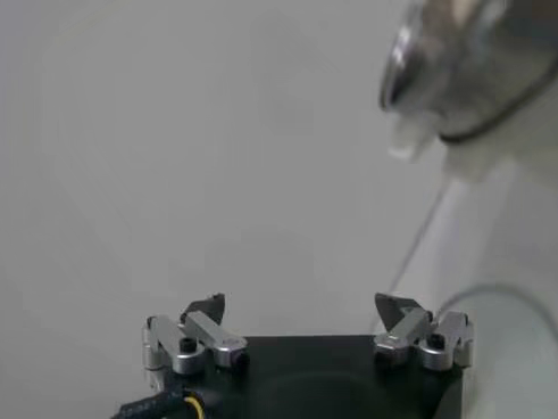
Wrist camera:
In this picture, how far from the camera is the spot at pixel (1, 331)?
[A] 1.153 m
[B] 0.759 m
B
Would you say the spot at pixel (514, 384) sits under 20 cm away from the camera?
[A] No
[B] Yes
A
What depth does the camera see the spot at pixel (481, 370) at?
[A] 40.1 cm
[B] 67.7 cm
A
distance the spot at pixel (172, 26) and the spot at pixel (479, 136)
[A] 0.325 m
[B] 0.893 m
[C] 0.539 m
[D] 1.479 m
C
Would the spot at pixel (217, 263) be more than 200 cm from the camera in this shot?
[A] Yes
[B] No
B
